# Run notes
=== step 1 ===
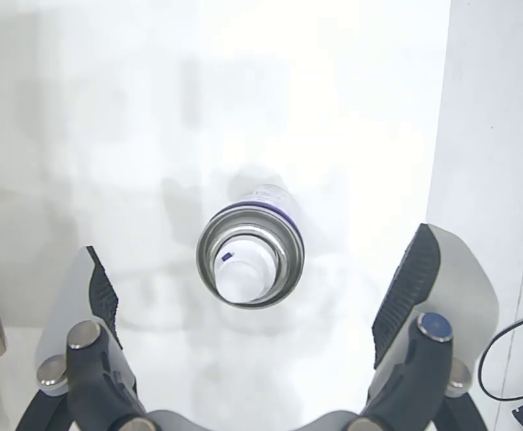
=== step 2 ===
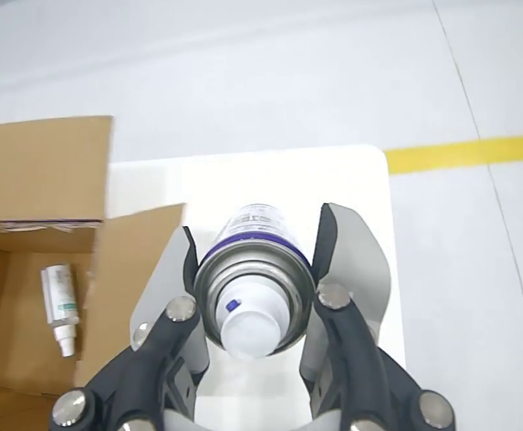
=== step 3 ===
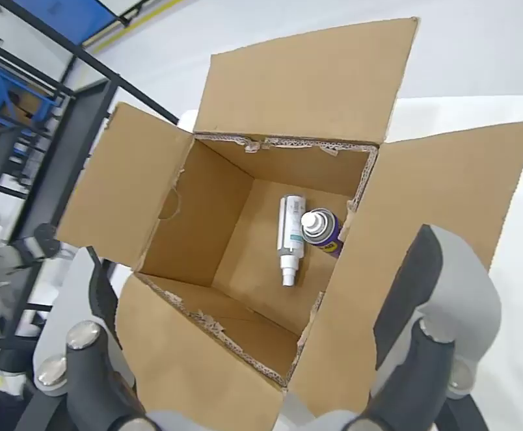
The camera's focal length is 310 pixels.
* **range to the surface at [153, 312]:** 394 millimetres
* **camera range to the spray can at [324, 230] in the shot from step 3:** 395 millimetres
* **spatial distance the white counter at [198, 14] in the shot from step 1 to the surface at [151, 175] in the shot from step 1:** 109 millimetres
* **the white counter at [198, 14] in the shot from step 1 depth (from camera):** 190 millimetres
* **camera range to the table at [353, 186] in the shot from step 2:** 462 millimetres
